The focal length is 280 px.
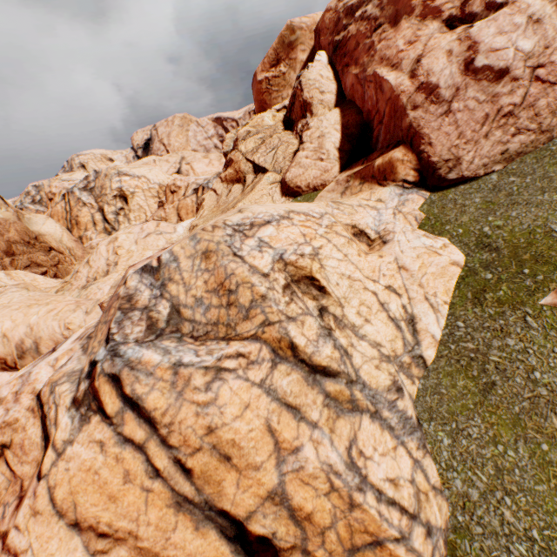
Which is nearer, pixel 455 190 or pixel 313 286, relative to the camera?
pixel 313 286

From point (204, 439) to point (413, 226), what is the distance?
4.67m

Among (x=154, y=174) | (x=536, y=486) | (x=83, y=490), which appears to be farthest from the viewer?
(x=154, y=174)

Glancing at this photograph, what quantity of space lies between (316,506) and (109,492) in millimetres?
2139

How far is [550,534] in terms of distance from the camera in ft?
8.07

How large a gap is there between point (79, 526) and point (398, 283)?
4.78m

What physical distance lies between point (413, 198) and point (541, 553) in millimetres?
4932

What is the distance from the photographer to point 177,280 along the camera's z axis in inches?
141

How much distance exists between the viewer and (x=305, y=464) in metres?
2.71

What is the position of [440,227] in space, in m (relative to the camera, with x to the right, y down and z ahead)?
(2.79, -0.87, 4.78)

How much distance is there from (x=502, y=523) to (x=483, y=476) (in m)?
0.36

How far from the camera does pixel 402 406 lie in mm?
3219

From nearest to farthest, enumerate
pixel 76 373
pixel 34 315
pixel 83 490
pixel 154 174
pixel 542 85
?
pixel 83 490
pixel 76 373
pixel 542 85
pixel 34 315
pixel 154 174

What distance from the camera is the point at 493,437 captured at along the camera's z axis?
9.77ft

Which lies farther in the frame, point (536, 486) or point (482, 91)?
point (482, 91)

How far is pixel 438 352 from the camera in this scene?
374 cm

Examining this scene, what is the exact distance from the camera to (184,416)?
2.80 metres

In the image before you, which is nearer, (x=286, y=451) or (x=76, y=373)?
(x=286, y=451)

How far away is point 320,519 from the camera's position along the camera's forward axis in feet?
8.70

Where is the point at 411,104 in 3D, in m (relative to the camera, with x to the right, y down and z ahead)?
(2.55, -3.35, 5.35)

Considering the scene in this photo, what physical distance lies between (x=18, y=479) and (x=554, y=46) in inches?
394

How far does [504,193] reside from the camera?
177 inches

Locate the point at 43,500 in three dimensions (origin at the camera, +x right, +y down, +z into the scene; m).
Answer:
(-2.54, 2.41, 3.02)
